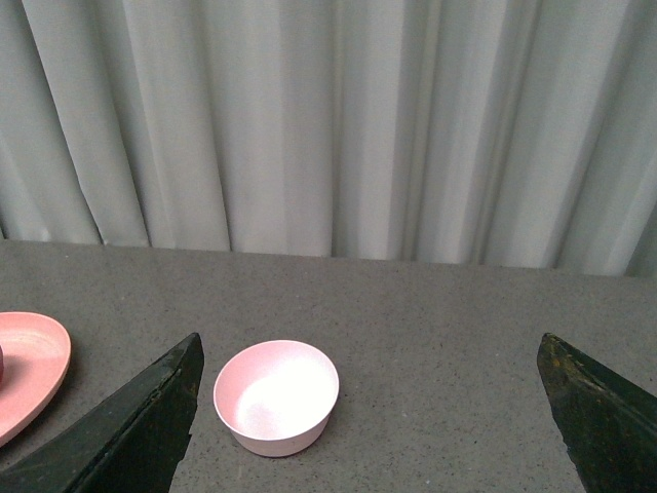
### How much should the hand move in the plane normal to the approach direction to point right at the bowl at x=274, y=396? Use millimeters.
left by 69, then down by 293

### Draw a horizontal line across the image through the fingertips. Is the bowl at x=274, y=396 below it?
yes

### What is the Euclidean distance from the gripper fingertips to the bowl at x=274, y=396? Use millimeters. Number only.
380

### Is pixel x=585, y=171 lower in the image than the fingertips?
no

